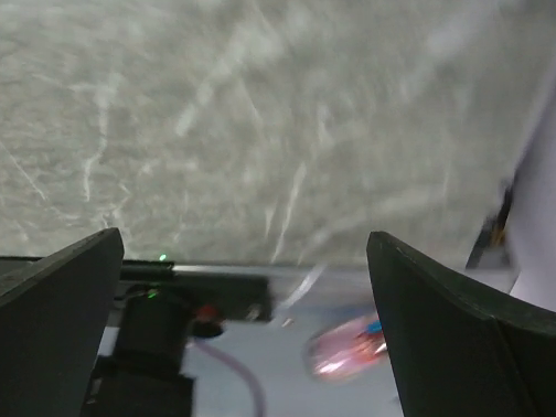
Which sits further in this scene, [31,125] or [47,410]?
[31,125]

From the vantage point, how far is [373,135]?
0.244 metres

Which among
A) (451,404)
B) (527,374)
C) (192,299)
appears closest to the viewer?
(527,374)

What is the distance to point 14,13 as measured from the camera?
19.8 centimetres

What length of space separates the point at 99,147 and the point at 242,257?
14.3 centimetres

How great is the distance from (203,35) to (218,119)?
52 mm

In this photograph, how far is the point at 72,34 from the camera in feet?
0.674

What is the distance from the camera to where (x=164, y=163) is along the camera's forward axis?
0.273 metres

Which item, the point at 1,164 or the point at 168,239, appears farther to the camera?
the point at 168,239

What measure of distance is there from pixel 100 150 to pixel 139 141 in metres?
0.029

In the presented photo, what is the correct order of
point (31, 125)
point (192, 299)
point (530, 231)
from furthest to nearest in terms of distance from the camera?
point (192, 299)
point (530, 231)
point (31, 125)

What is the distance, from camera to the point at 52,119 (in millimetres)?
250

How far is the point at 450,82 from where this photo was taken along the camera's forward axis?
0.214 meters

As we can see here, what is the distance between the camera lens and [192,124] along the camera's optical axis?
24.6cm

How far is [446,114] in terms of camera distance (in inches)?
9.04

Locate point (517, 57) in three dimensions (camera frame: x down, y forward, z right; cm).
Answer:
(-7.0, 20.2, 11.2)

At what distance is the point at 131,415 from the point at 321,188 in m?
0.199

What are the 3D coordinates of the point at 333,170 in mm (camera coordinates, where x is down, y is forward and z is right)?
(-24, 268, 34)

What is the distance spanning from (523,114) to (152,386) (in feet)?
0.963

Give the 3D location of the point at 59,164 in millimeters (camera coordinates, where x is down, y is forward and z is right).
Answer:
(-29, 281, -146)

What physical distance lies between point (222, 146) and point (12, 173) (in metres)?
0.156

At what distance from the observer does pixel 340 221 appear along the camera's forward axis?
12.07 inches

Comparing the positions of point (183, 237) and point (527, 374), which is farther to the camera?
point (183, 237)
